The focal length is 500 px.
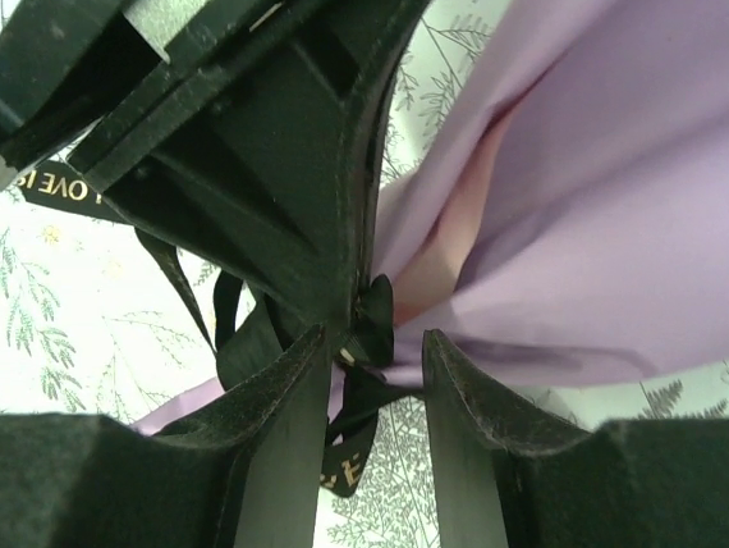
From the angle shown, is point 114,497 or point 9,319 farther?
point 9,319

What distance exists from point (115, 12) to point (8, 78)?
0.088ft

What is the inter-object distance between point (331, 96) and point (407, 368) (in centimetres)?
10.8

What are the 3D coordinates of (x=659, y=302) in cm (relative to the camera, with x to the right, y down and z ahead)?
(9.2, 0.9, 15.3)

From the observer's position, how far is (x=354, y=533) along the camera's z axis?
0.230m

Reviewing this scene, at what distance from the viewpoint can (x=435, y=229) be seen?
0.177 meters

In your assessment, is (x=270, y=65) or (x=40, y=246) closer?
(x=270, y=65)

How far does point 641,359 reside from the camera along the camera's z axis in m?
0.156

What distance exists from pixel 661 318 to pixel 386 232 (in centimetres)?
9.3

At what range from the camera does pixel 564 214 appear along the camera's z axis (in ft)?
0.532

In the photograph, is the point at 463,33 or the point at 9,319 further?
the point at 9,319

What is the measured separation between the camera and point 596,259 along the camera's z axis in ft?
0.512

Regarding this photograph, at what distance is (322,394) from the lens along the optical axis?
0.405 ft

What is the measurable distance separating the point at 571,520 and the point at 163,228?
0.362 feet

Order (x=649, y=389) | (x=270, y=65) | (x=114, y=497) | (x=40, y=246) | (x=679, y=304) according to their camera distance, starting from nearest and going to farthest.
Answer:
(x=114, y=497)
(x=270, y=65)
(x=679, y=304)
(x=649, y=389)
(x=40, y=246)

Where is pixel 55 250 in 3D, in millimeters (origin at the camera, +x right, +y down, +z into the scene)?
(-162, -12, 267)

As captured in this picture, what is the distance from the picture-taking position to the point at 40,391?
0.866ft

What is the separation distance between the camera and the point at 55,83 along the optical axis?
3.32 inches

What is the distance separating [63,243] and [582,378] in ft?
0.843

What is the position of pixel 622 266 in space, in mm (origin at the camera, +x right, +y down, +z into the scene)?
(81, -2, 155)

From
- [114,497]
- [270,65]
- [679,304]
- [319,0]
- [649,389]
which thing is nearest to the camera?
[114,497]

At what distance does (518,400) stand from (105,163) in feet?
0.316

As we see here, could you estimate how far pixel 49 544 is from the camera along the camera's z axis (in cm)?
3.0
